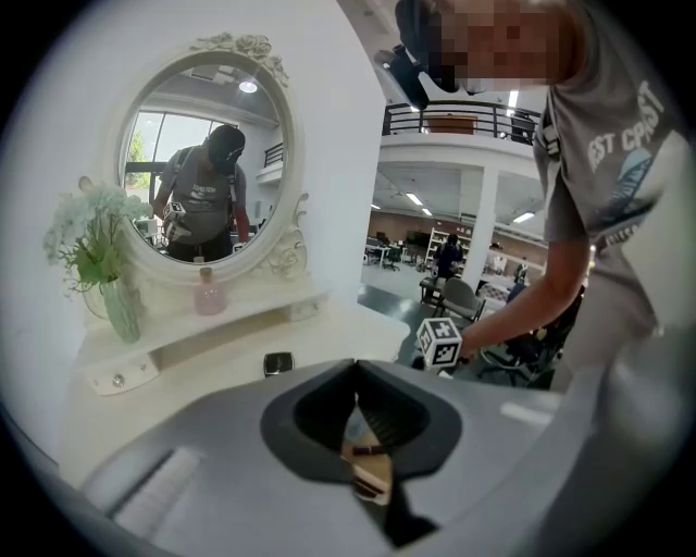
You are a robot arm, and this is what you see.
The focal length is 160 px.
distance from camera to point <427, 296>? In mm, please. Roughly 3130 millimeters.
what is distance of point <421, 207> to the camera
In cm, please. It's 492.0 centimeters away.
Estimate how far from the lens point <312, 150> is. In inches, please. The depth is 21.5 inches.
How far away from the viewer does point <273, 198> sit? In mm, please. Around 488 millimeters.
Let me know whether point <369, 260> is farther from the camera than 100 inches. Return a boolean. true
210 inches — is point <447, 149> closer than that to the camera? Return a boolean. true
